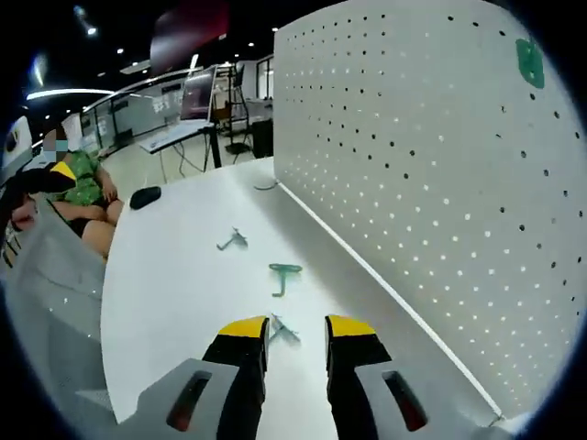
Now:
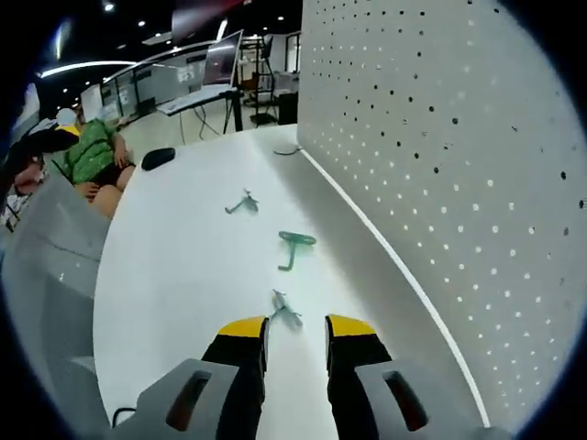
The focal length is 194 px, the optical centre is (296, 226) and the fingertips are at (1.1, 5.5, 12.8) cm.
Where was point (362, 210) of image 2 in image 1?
[341, 236]
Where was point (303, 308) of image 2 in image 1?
[299, 327]
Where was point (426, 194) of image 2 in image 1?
[394, 218]
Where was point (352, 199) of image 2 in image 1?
[331, 227]
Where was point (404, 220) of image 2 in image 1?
[376, 241]
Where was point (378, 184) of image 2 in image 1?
[351, 212]
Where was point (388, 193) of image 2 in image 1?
[361, 219]
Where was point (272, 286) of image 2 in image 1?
[270, 311]
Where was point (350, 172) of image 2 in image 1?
[326, 203]
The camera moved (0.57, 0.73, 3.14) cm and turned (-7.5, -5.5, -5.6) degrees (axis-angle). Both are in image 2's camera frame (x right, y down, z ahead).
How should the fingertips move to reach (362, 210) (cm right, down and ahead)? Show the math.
In image 1: (341, 236)
Lens distortion: small
With the camera's turn undone = (341, 236) rotated by (7.5, 5.5, 5.6) degrees = (361, 216)
Shift in y = 216 − 210 = 6 px, too small to triangulate
Estimated depth ≈ 26.5 cm
Right of the camera ≈ 9.4 cm
Down from the camera ≈ -2.3 cm
Offset = (right, down, depth) − fingertips = (9.4, -2.3, 26.5) − (1.1, 5.5, 12.8) = (8.3, -7.8, 13.7) cm
If I closed now, would that point be between the fingertips? no
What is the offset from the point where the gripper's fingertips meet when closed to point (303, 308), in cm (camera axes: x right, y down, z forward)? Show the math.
In image 1: (299, 327)
Lens distortion: too large to triangulate
Estimated depth ≈ 18.1 cm
Right of the camera ≈ 0.7 cm
Down from the camera ≈ 8.1 cm
Offset = (right, down, depth) − fingertips = (0.7, 8.1, 18.1) − (1.1, 5.5, 12.8) = (-0.4, 2.6, 5.3) cm
If I closed now, would that point be between the fingertips? no
